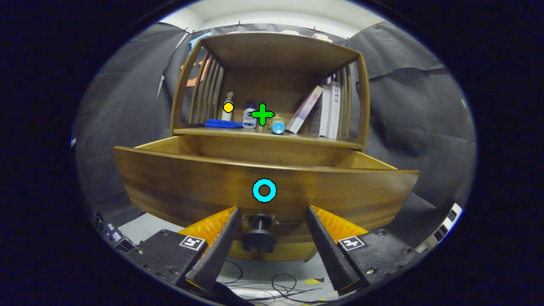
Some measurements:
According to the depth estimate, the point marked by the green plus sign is 60cm from the camera.
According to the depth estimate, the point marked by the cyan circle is 14cm from the camera.
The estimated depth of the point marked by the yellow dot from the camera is 56cm.
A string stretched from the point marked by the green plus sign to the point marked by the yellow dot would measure 16cm.
